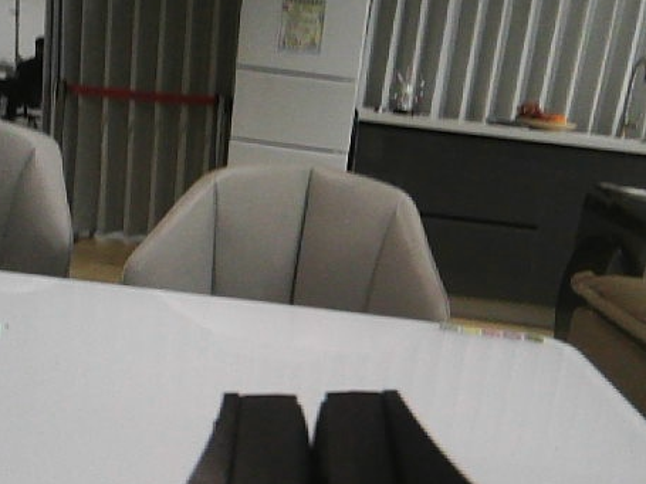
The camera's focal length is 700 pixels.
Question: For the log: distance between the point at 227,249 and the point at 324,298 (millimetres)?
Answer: Estimated: 168 mm.

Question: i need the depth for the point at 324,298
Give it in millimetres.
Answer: It's about 1082 mm away.

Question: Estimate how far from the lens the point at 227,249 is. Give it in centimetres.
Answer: Approximately 107.8 cm.

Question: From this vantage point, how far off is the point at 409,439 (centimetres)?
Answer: It's about 9.9 cm away.

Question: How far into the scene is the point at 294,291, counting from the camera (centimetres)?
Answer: Around 109.6 cm.

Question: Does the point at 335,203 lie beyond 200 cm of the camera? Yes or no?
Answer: no

